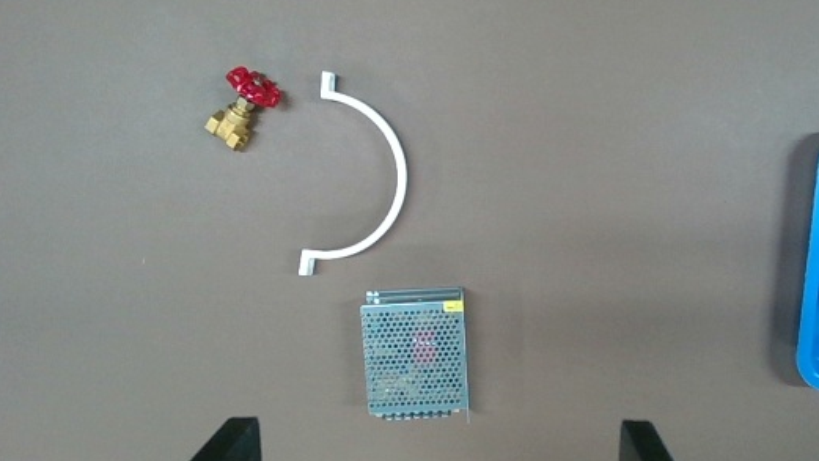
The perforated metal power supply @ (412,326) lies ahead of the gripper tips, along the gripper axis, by 417 mm.
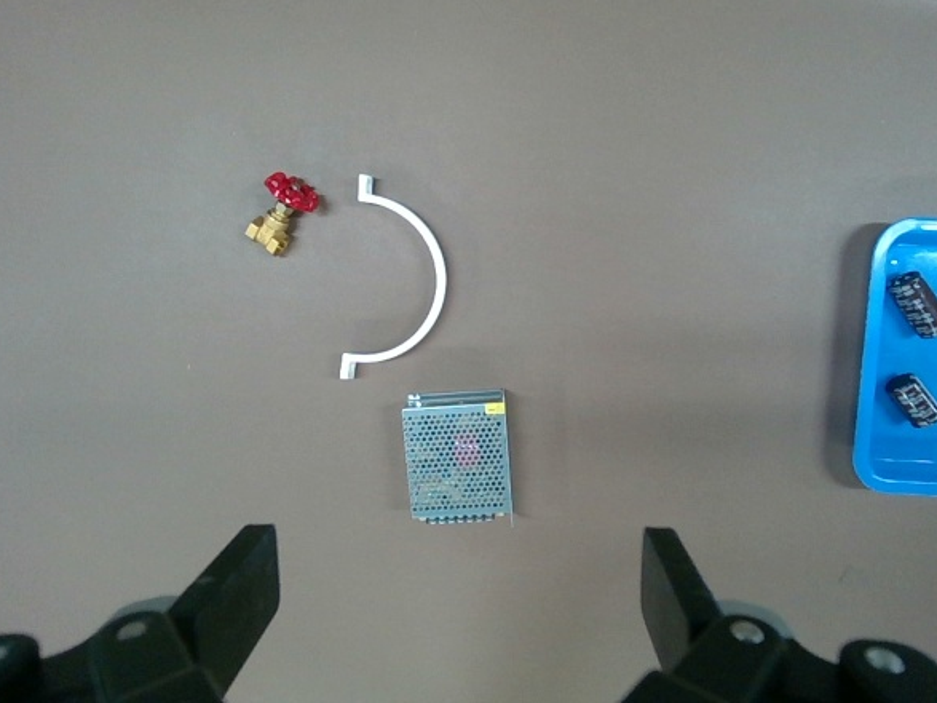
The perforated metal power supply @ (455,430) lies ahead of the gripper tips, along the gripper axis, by 421 mm.
